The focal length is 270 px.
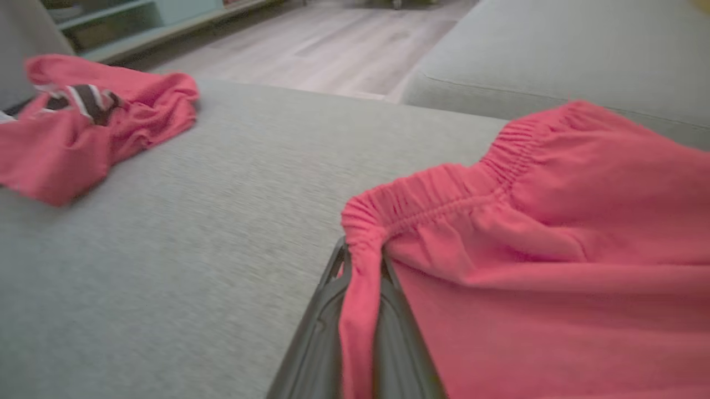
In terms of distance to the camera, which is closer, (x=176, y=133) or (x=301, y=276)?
(x=301, y=276)

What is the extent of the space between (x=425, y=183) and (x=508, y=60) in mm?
407

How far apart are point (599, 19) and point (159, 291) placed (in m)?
0.744

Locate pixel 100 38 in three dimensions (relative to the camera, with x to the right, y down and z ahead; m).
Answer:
(-1.441, -1.038, 1.459)

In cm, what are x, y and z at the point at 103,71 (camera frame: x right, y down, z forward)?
(-27.8, -16.7, 28.9)

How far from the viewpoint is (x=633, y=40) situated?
0.392 metres

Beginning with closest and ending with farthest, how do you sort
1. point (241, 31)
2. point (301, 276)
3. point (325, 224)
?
point (301, 276) < point (325, 224) < point (241, 31)

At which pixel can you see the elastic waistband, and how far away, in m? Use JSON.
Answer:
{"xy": [438, 194], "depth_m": 0.113}

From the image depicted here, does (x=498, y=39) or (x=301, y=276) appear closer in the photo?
(x=301, y=276)

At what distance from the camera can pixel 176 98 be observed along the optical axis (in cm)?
27.4

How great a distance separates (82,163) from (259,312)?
0.643 ft

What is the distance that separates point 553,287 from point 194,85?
368 millimetres

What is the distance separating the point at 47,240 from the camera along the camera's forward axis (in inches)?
6.98

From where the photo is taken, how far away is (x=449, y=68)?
41.9 centimetres

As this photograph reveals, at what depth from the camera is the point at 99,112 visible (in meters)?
0.223

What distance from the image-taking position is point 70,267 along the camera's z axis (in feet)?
0.521

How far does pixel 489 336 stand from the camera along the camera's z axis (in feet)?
0.324

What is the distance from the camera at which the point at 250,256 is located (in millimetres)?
150
